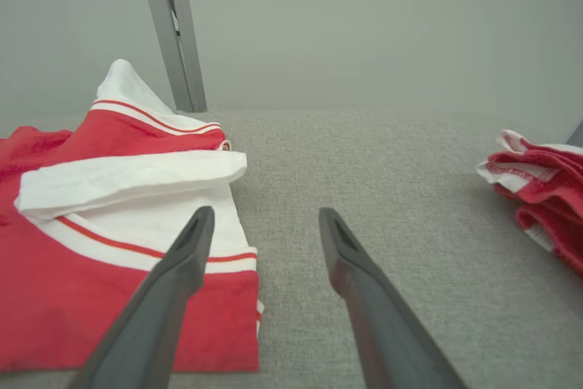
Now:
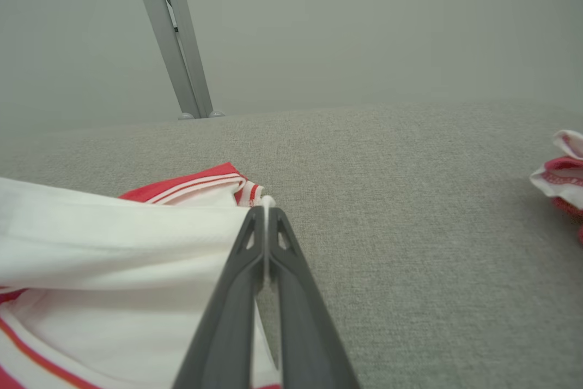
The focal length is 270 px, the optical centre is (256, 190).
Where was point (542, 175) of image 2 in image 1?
[486, 166]
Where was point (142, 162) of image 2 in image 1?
hidden
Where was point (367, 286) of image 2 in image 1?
hidden
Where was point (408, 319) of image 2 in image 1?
hidden
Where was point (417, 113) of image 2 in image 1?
[392, 118]
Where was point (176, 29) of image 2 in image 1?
[178, 32]
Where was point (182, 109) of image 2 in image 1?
[178, 108]
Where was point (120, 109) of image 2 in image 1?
hidden
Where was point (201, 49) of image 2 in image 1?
[200, 51]
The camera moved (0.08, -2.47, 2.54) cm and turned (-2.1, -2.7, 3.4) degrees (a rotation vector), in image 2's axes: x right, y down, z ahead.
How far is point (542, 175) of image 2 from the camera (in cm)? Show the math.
Match in image 1: (486, 166)
Lens distortion: too large to triangulate
Estimated depth ≈ 15.2 cm
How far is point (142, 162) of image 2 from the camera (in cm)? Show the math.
Match in image 1: hidden, so can't triangulate
Estimated depth ≈ 26.1 cm
